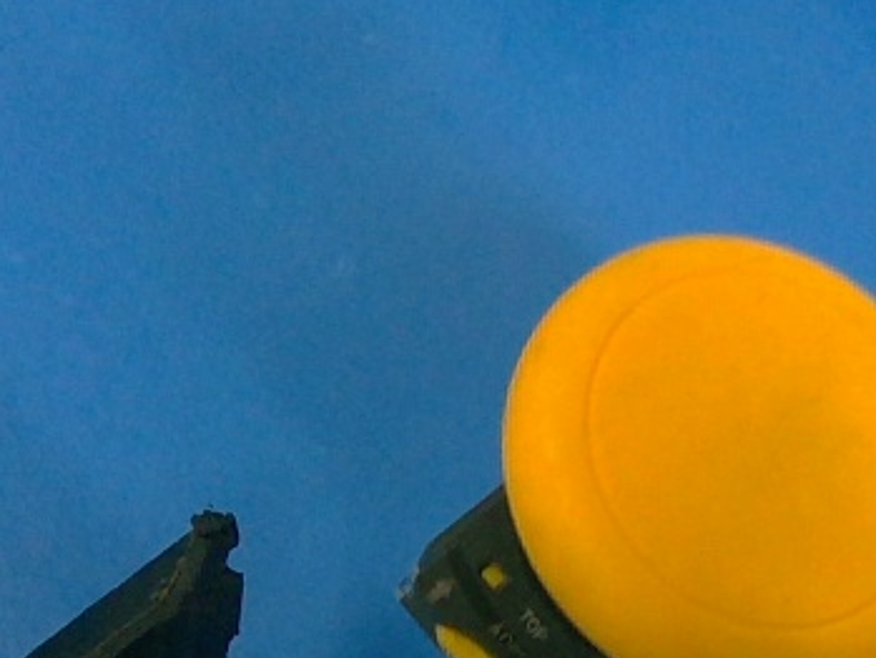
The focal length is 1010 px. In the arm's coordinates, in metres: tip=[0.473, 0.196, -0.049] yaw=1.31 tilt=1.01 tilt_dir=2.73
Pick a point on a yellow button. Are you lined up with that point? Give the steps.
Yellow button: at (739, 470)
Spot straight below the gripper: (638, 570)
Gap right in the image ≈ -0.001 m
Gap up in the image ≈ 0.001 m
Image right, in the arm's axes = (cos(yaw), sin(yaw)) = (cos(1.31), sin(1.31)) = (0.258, 0.966)
Image up, in the arm's axes = (-sin(yaw), cos(yaw)) = (-0.966, 0.258)
Move = gap right · image right + gap up · image up = -0.001 · (0.258, 0.966) + 0.001 · (-0.966, 0.258) = (-0.001, -0.001) m
Goal = tip + move = (0.473, 0.196) + (-0.001, -0.001) = (0.472, 0.195) m
Length of the move = √((-0.001)² + (-0.001)²) = 0.001 m
Lined up (within 0.02 m)? 0.001 < 0.02, so yes
